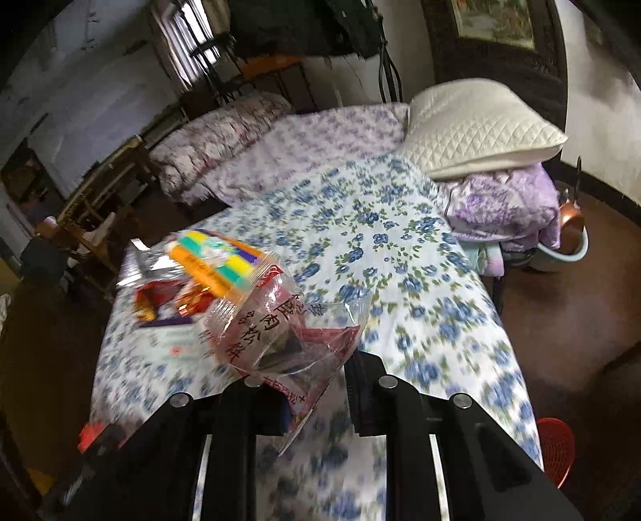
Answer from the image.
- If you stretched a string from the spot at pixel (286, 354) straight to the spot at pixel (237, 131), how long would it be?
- 1.304 m
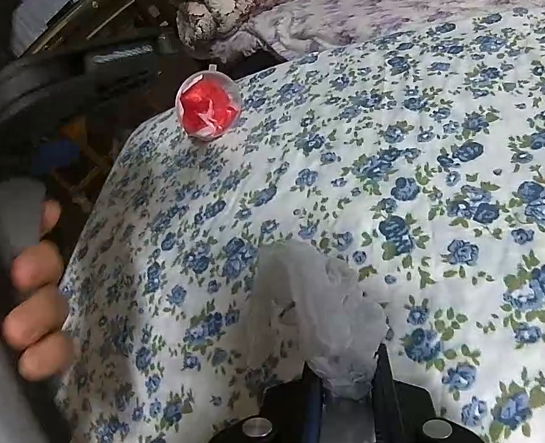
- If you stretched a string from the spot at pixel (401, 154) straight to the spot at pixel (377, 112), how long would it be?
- 0.047 m
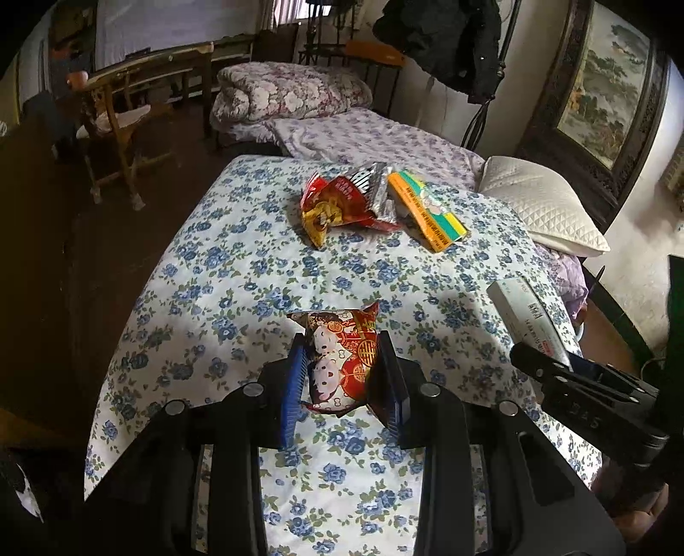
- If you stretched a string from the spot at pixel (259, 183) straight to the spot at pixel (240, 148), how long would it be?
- 1.442 m
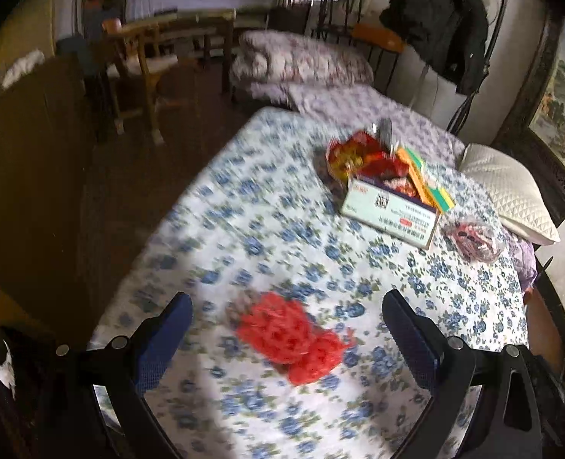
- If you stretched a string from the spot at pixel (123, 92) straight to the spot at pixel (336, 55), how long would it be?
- 1.376 m
